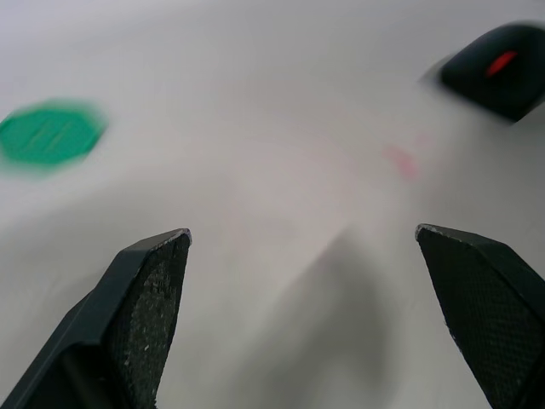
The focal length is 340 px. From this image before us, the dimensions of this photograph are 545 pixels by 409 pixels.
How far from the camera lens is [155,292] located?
75 millimetres

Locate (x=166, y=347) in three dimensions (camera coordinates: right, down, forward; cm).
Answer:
(-2.6, 3.5, 8.1)

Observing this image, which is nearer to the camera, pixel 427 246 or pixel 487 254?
pixel 487 254

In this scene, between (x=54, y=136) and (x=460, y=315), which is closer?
(x=460, y=315)

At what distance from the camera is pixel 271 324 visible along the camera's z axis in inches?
4.66

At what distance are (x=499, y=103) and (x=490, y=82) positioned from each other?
14 mm

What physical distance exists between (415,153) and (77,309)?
6.85 inches

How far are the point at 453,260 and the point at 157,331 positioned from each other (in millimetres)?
73

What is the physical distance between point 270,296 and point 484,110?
0.19 metres

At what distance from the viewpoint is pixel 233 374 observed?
10.5cm

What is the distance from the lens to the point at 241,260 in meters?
0.14

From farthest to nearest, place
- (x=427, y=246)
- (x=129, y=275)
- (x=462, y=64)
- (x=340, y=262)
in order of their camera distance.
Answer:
(x=462, y=64), (x=340, y=262), (x=427, y=246), (x=129, y=275)

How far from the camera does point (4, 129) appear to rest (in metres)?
0.18

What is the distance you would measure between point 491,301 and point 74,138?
0.646ft

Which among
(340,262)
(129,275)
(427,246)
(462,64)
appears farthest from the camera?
(462,64)

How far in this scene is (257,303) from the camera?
0.404 ft

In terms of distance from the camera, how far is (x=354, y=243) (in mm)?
143

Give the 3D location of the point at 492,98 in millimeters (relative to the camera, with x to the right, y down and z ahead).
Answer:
(128, -61, 194)

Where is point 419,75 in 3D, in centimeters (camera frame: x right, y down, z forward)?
(10.5, -9.2, 24.2)

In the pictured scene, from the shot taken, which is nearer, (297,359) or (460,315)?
(460,315)

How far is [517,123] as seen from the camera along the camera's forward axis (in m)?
0.21

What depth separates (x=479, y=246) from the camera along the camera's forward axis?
74 millimetres

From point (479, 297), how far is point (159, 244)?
74 mm
